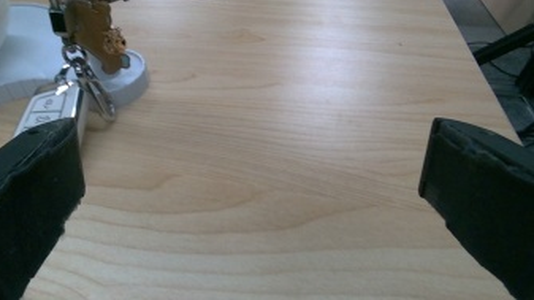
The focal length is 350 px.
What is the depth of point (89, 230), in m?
0.176
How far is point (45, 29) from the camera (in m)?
0.318
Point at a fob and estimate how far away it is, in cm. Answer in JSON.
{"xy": [59, 102], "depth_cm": 20.8}
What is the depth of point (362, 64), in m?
0.273
